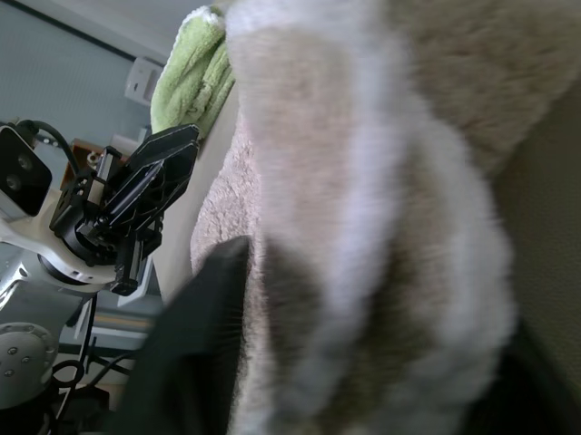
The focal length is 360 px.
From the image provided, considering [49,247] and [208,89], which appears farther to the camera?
[208,89]

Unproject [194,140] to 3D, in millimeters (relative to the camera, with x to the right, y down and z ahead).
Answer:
(-48, -39, 184)

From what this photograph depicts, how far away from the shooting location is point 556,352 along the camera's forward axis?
7.1 centimetres

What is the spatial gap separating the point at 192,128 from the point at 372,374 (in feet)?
0.523

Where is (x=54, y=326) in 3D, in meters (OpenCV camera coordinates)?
(-0.163, 0.077, 0.247)

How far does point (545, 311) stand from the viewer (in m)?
0.074

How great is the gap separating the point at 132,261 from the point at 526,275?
18.5 cm

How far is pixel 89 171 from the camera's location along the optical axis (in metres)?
0.213

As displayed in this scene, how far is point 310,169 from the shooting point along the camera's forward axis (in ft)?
0.210

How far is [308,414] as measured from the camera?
62 millimetres

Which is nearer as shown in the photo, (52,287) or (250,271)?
(250,271)

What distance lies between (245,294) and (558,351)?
63 mm

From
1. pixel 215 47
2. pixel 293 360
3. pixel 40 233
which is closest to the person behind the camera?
pixel 293 360

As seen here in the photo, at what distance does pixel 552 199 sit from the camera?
7.4cm

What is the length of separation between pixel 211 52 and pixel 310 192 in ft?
1.081

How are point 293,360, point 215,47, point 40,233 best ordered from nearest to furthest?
1. point 293,360
2. point 40,233
3. point 215,47

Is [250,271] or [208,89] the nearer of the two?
[250,271]

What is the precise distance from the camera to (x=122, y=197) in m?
0.200

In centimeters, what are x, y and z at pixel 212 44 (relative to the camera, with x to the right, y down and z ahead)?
(-7.2, -16.4, 34.1)

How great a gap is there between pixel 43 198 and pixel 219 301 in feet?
0.628

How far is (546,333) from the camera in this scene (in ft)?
0.238

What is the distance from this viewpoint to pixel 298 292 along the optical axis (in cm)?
6.4
